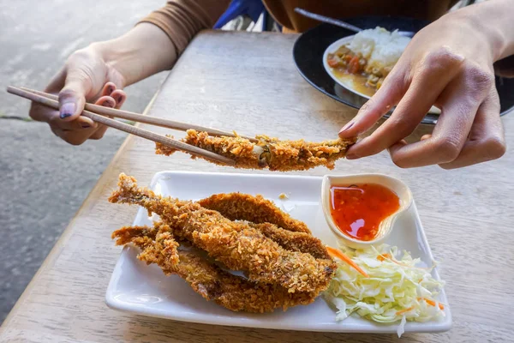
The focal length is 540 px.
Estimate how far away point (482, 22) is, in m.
0.479
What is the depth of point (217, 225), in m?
0.408
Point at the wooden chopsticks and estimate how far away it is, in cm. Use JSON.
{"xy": [145, 117], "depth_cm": 43.7}
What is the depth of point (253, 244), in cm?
39.7
